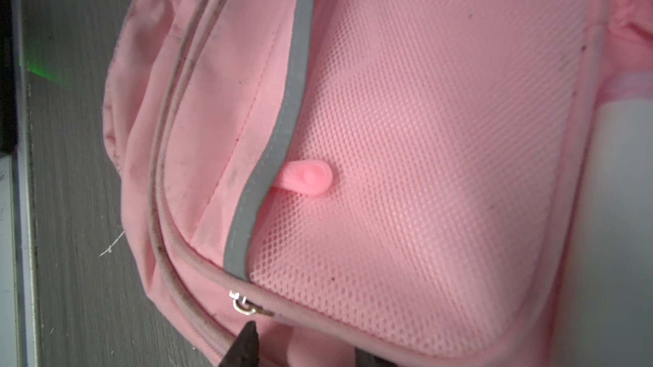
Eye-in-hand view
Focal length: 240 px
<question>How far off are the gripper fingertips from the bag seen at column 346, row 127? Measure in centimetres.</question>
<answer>About 7.3cm.</answer>
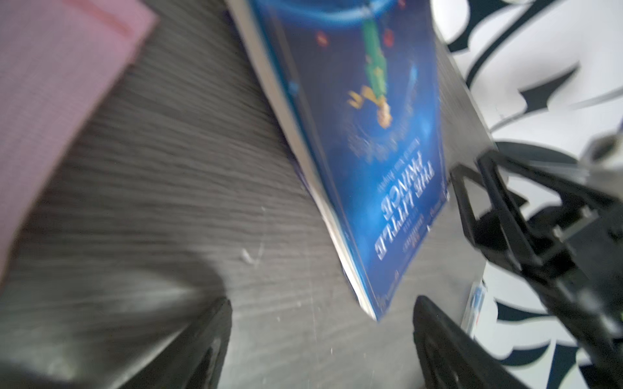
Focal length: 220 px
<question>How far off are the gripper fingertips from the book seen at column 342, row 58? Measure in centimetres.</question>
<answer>About 10.5cm.</answer>
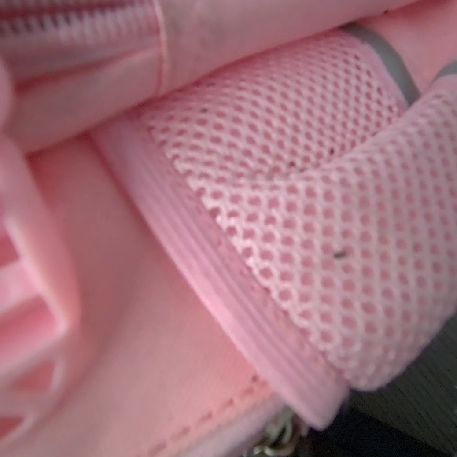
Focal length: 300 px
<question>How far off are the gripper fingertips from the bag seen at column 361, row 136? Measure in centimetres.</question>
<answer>About 7.8cm.</answer>
